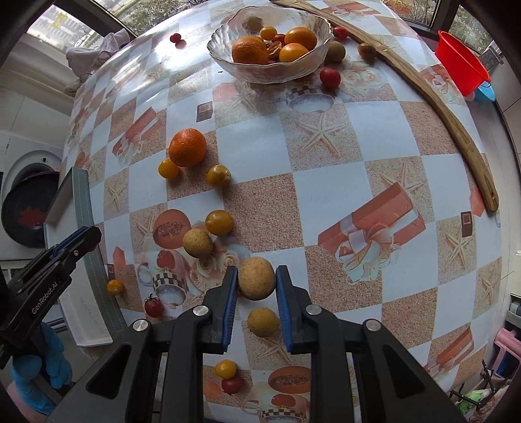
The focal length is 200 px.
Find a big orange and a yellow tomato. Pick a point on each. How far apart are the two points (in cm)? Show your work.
Big orange: pixel (187, 147), depth ~ 16.1 cm
Yellow tomato: pixel (219, 222), depth ~ 16.5 cm
Gap in the image plane ~ 7.2 cm
Depth gap = 16.5 - 16.1 = 0.4 cm
Total distance = sqrt(gap in the image plane**2 + depth gap**2) = sqrt(7.2**2 + 0.4**2) = 7.2 cm
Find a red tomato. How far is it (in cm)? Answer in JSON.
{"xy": [330, 78], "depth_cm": 14.6}
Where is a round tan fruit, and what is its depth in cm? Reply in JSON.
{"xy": [256, 278], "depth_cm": 10.8}
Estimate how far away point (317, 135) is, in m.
0.163
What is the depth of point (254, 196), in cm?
17.6
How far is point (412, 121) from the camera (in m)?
0.137
